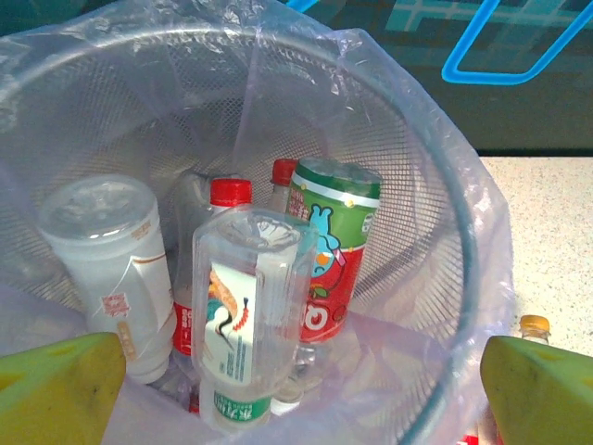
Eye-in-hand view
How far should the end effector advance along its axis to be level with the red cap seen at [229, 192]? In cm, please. Roughly 16.9 cm.
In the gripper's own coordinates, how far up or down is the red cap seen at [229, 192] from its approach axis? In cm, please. The up/down move of the end effector in its own frame that lines it up with the red cap seen at [229, 192] is 2.5 cm down.
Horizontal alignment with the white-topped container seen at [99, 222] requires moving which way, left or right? Should be left.
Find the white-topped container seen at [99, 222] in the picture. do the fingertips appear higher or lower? The fingertips are lower in the picture.
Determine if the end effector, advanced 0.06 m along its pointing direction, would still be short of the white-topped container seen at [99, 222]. Yes
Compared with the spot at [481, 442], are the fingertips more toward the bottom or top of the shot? The fingertips are nearer the top of the shot than the spot at [481, 442].
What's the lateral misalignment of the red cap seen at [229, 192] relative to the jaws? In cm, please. Around 5.2 cm to the left.
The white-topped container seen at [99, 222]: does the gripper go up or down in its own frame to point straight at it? The gripper should go down.
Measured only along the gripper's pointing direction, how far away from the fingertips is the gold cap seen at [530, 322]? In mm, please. Roughly 265 mm.
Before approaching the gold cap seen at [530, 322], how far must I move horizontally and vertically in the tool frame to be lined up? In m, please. It's 0.275 m to the right and 0.229 m down in the gripper's frame.
